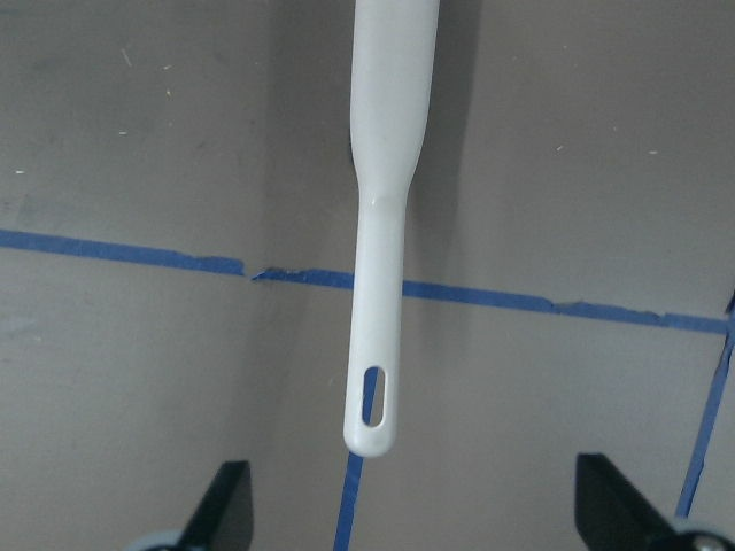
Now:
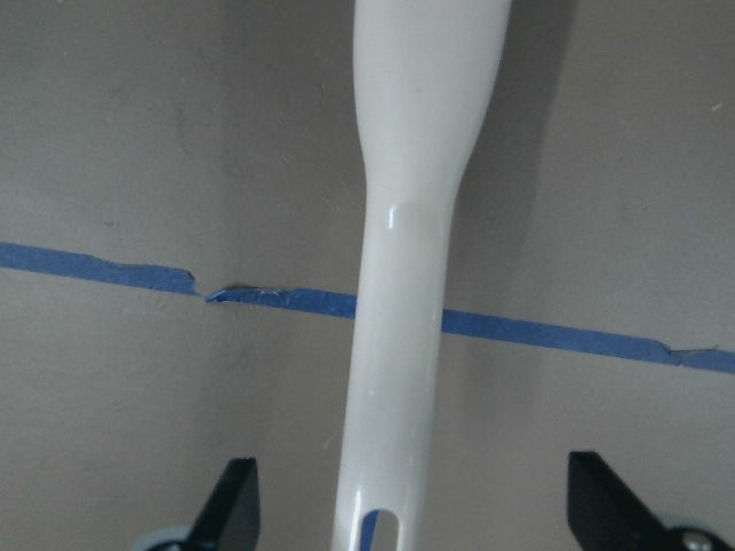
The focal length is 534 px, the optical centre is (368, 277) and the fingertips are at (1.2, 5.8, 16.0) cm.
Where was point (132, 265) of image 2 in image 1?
[203, 257]
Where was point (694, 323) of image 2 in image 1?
[565, 284]
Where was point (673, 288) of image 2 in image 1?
[549, 262]
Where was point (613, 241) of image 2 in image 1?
[508, 232]
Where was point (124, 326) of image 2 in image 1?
[195, 299]
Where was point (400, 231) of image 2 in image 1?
[379, 217]
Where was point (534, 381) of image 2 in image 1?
[467, 329]
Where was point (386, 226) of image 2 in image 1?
[371, 214]
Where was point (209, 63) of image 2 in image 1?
[258, 129]
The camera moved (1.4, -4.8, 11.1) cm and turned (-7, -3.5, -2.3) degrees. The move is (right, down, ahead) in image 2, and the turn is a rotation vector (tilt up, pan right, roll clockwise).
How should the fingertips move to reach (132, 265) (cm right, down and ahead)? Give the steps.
In image 1: (203, 257)
Lens distortion: small
Without the rotation = (203, 257) rotated by (7, 3.5, 2.3) degrees = (239, 186)
Parallax in x = 239 - 132 = 107 px
Pixels from centre = 239 - 368 = -129 px
Depth = (focal length * move right - pixels from centre * move ahead) / parallax = (534 * 1.4 - (-129) * 11.1) / 107 = (747.6 - (-1431.9)) / 107 = 2179.5 / 107 = 20.4 cm
Right of the camera = (x - centre x) * depth / focal length = (132 - 368) * 20.4 / 534 = -9.0 cm
Down from the camera = (y - centre y) * depth / focal length = (265 - 277) * 20.4 / 534 = -0.5 cm
From the fingertips = (right, down, depth) - fingertips = (-9.0, -0.5, 20.4) - (1.2, 5.8, 16.0) = (-10.2, -6.3, 4.4) cm
Would the fingertips close on that exact spot? no
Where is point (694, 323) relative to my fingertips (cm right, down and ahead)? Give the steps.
In image 1: (565, 284)
Lens distortion: small
Without the rotation = (565, 284) rotated by (7, 3.5, 2.3) degrees = (605, 227)
Parallax in y = 227 - 323 = -96 px
Pixels from centre = 227 - 277 = -50 px
Depth = (focal length * move down - pixels from centre * move ahead) / parallax = (534 * (-4.8) - (-50) * 11.1) / (-96) = (-2563.2 - (-555)) / (-96) = -2008.2 / (-96) = 20.9 cm
Right of the camera = (x - centre x) * depth / focal length = (694 - 368) * 20.9 / 534 = 12.8 cm
Down from the camera = (y - centre y) * depth / focal length = (323 - 277) * 20.9 / 534 = 1.8 cm
From the fingertips = (right, down, depth) - fingertips = (12.8, 1.8, 20.9) - (1.2, 5.8, 16.0) = (11.6, -4.0, 4.9) cm
Would the fingertips close on that exact spot? no
